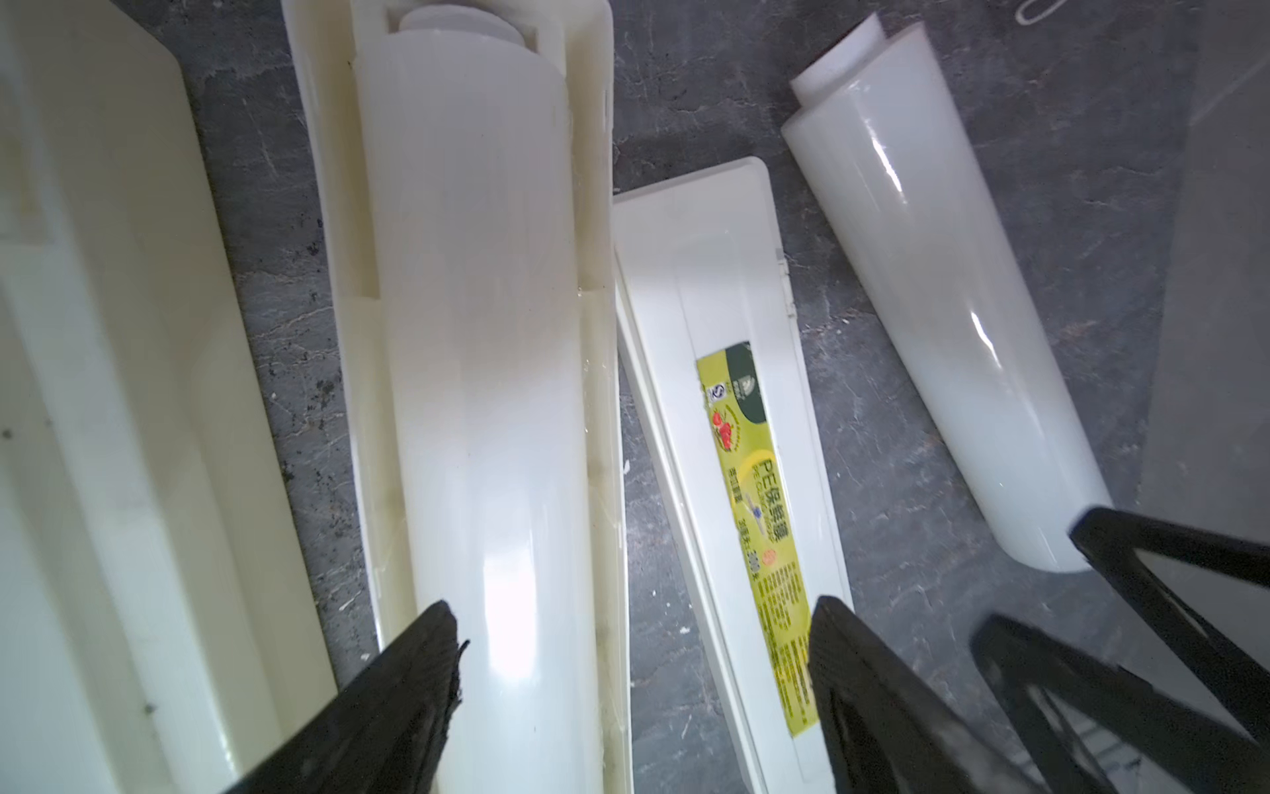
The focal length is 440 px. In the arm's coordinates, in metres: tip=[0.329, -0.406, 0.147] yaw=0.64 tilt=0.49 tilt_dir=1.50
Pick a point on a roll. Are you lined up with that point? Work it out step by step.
Roll: at (880, 144)
Going straight down, the gripper lands at: (578, 523)
Offset right in the image ≈ 0.139 m
Offset up in the image ≈ 0.135 m
Image right, in the arm's axes = (cos(yaw), sin(yaw)) = (cos(0.64), sin(0.64)) = (0.802, 0.597)
Image up, in the arm's axes = (-sin(yaw), cos(yaw)) = (-0.597, 0.802)
Move = offset right * image right + offset up * image up = 0.139 * (0.802, 0.597) + 0.135 * (-0.597, 0.802) = (0.031, 0.191) m
Goal = tip + move = (0.329, -0.406) + (0.031, 0.191) = (0.360, -0.215) m
Length of the move = sqrt(0.031^2 + 0.191^2) = 0.193 m
Lined up (within 0.02 m)? 0.193 >= 0.02, so no
